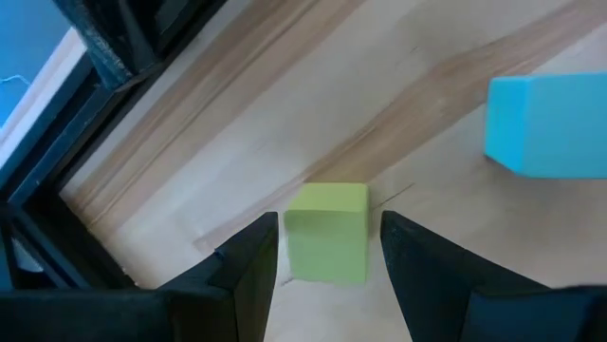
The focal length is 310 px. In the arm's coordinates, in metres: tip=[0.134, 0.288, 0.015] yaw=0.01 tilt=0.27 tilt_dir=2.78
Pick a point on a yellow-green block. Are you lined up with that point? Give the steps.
Yellow-green block: pixel (327, 233)
Going straight down, the gripper lands at: (334, 227)
Offset right in the picture ≈ -0.002 m
Offset up in the picture ≈ -0.002 m
Picture right, in the arm's axes = (cos(yaw), sin(yaw)) = (cos(0.01), sin(0.01)) = (1.000, 0.010)
Picture up, in the arm's axes = (-sin(yaw), cos(yaw)) = (-0.010, 1.000)
Move = offset right × picture right + offset up × picture up = -0.002 × (1.000, 0.010) + (-0.002) × (-0.010, 1.000) = (-0.002, -0.002) m
Goal = tip + move = (0.134, 0.288) + (-0.002, -0.002) = (0.132, 0.286) m
Length of the move = √((-0.002)² + (-0.002)²) = 0.003 m
Lined up (within 0.02 m)? 0.003 < 0.02, so yes
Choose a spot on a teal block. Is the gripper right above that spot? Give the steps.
Teal block: pixel (545, 124)
Going straight down, the gripper lands at: (334, 227)
Offset right in the picture ≈ 0.059 m
Offset up in the picture ≈ 0.037 m
Picture right, in the arm's axes = (cos(yaw), sin(yaw)) = (cos(0.01), sin(0.01)) = (1.000, 0.010)
Picture up, in the arm's axes = (-sin(yaw), cos(yaw)) = (-0.010, 1.000)
Move = offset right × picture right + offset up × picture up = 0.059 × (1.000, 0.010) + 0.037 × (-0.010, 1.000) = (0.059, 0.038) m
Goal = tip + move = (0.134, 0.288) + (0.059, 0.038) = (0.193, 0.326) m
Length of the move = √(0.059² + 0.038²) = 0.070 m
Lined up (within 0.02 m)? 0.070 ≥ 0.02, so no
